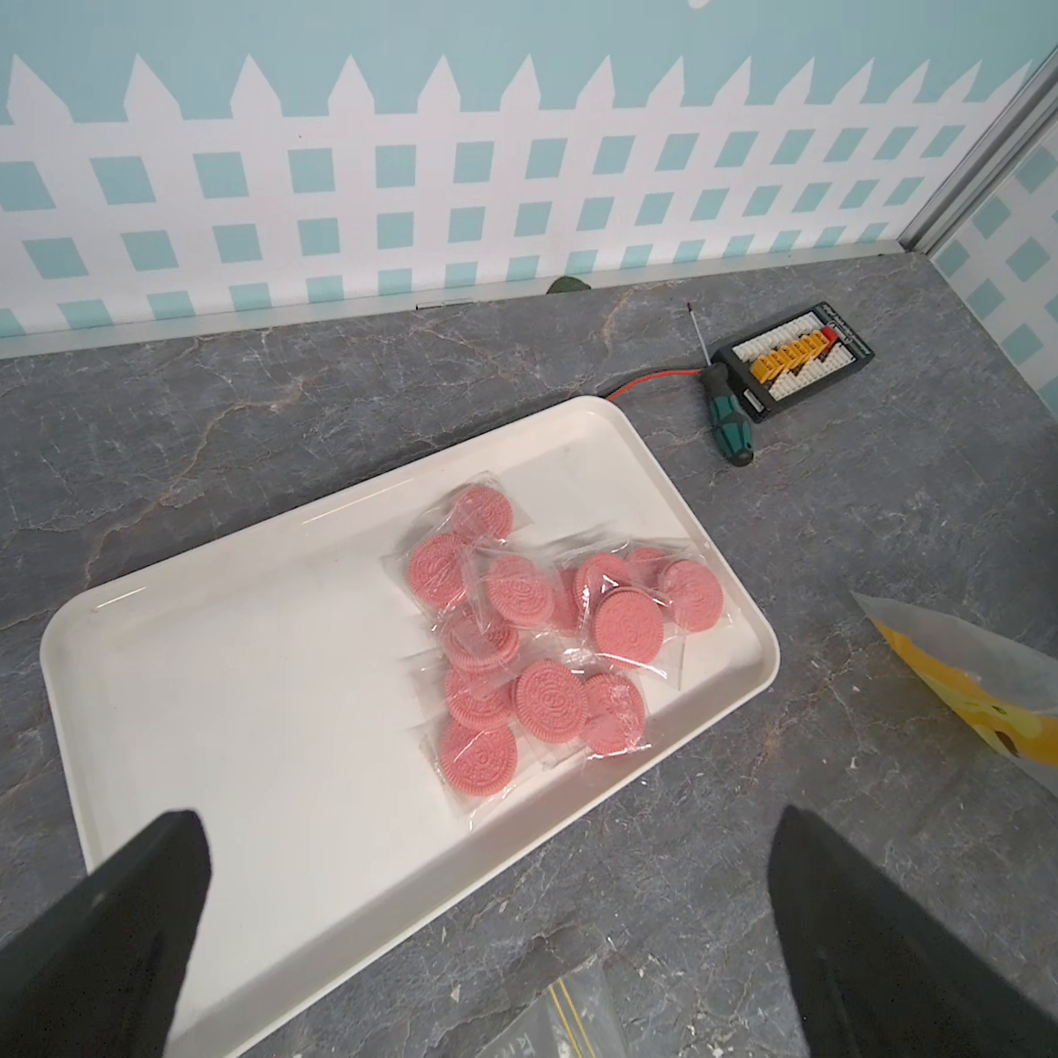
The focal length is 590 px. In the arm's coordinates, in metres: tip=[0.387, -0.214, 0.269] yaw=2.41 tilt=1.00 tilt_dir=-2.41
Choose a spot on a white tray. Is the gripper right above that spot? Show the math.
White tray: pixel (230, 689)
Where the gripper would land: (403, 870)
Error right in the picture: about -0.104 m
Error up in the picture: about 0.084 m
Picture right, in the arm's axes = (cos(yaw), sin(yaw)) = (cos(2.41), sin(2.41)) = (-0.744, 0.668)
Picture up, in the arm's axes = (-sin(yaw), cos(yaw)) = (-0.668, -0.744)
Move = error right * picture right + error up * picture up = -0.104 * (-0.744, 0.668) + 0.084 * (-0.668, -0.744) = (0.021, -0.132) m
Goal = tip + move = (0.387, -0.214) + (0.021, -0.132) = (0.408, -0.346) m
Distance to move = sqrt(0.021^2 + (-0.132)^2) = 0.134 m
Lined up (within 0.02 m)? 0.134 >= 0.02, so no
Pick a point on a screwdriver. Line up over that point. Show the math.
Screwdriver: pixel (730, 424)
Where the gripper would land: (403, 870)
Error right in the picture: about 0.231 m
Error up in the picture: about 0.283 m
Picture right, in the arm's axes = (cos(yaw), sin(yaw)) = (cos(2.41), sin(2.41)) = (-0.744, 0.668)
Picture up, in the arm's axes = (-sin(yaw), cos(yaw)) = (-0.668, -0.744)
Move = error right * picture right + error up * picture up = 0.231 * (-0.744, 0.668) + 0.283 * (-0.668, -0.744) = (-0.361, -0.056) m
Goal = tip + move = (0.387, -0.214) + (-0.361, -0.056) = (0.026, -0.270) m
Distance to move = sqrt((-0.361)^2 + (-0.056)^2) = 0.365 m
Lined up before moving (within 0.02 m)? 0.365 >= 0.02, so no
